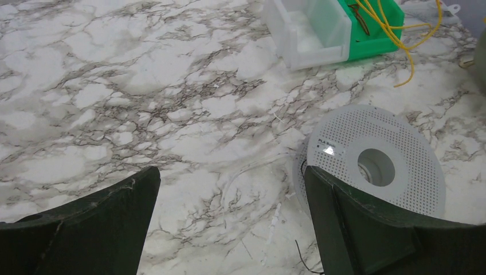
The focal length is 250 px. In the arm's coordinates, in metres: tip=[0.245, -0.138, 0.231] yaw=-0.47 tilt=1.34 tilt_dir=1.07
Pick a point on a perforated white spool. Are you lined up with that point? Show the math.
Perforated white spool: pixel (356, 128)
Spot straight below the gripper: (219, 224)
Offset right in the image ≈ 0.191 m
Offset up in the image ≈ 0.125 m
Image right, in the arm's axes = (cos(yaw), sin(yaw)) = (cos(-0.47), sin(-0.47)) = (0.892, -0.453)
Image up, in the arm's axes = (-sin(yaw), cos(yaw)) = (0.453, 0.892)
Move = offset right × image right + offset up × image up = 0.191 × (0.892, -0.453) + 0.125 × (0.453, 0.892) = (0.227, 0.025) m
Target = tip + move = (0.245, -0.138) + (0.227, 0.025) = (0.472, -0.113) m
Length of the move = √(0.227² + 0.025²) = 0.228 m
Lined up (within 0.02 m)? 0.228 ≥ 0.02, so no
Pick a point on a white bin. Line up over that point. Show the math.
White bin: pixel (309, 54)
Spot straight below the gripper: (219, 224)
Offset right in the image ≈ 0.147 m
Offset up in the image ≈ 0.283 m
Image right, in the arm's axes = (cos(yaw), sin(yaw)) = (cos(-0.47), sin(-0.47)) = (0.892, -0.453)
Image up, in the arm's axes = (-sin(yaw), cos(yaw)) = (0.453, 0.892)
Move = offset right × image right + offset up × image up = 0.147 × (0.892, -0.453) + 0.283 × (0.453, 0.892) = (0.259, 0.186) m
Target = tip + move = (0.245, -0.138) + (0.259, 0.186) = (0.504, 0.048) m
Length of the move = √(0.259² + 0.186²) = 0.319 m
Lined up before the move (within 0.02 m)? 0.319 ≥ 0.02, so no
